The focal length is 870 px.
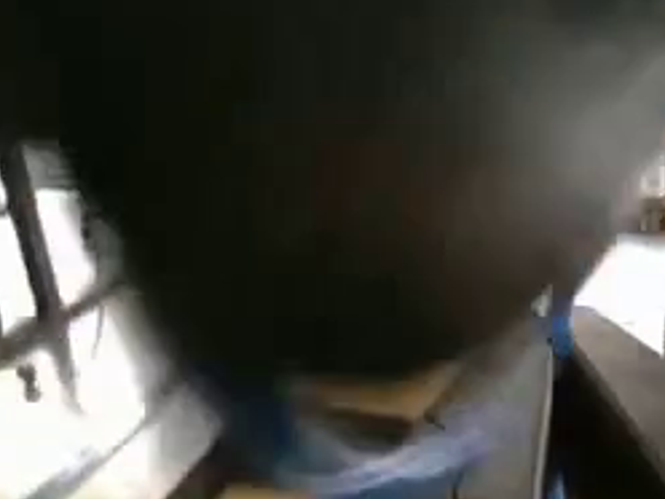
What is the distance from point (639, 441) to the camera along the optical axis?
0.220 feet

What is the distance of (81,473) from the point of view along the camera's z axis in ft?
7.570

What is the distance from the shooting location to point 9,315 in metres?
3.310

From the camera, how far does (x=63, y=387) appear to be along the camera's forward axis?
2.773m
